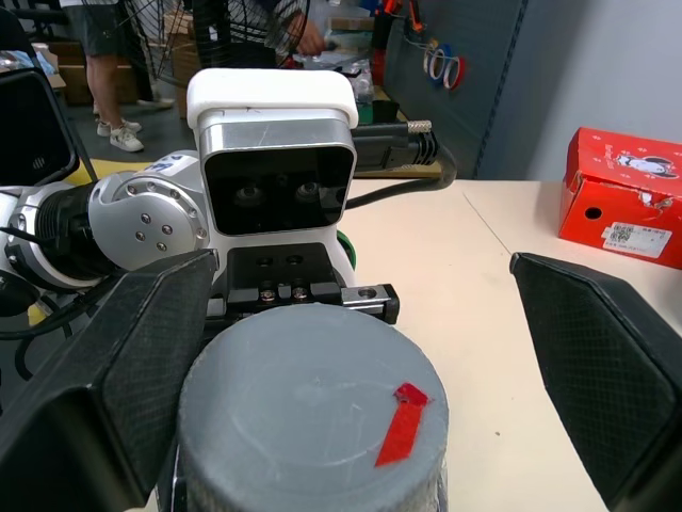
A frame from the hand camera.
Prompt: Compute the depth of the point at <175, 267> in camera coordinates. Use a full sentence.
Response: Relative to the camera, the point at <175, 267> sits at a depth of 7.6 centimeters.

Prompt: Would you say the grey lid at <309, 410> sits under 3.1 centimeters away from the camera? (yes/no)
Response: no

Prompt: I'm trying to figure out if the point at <428, 409> or the point at <185, 249> is closer to the camera. Which? Use a full sentence.
Response: The point at <428, 409> and the point at <185, 249> differ in depth, and the closer of them is the point at <428, 409>.

Prompt: I want to know how far the point at <273, 125> is from the point at <185, 249>. Use a full sentence.
Response: The distance from the point at <273, 125> to the point at <185, 249> is 13.7 centimeters.

Prompt: From where this photo was taken, how far away is the point at <586, 290>? Use a full sentence.
Response: The distance from the camera to the point at <586, 290> is 7.3 centimeters.

Prompt: From where the camera sits, does the point at <273, 125> lie nearer than the point at <551, 264>? (yes/no)
Response: no

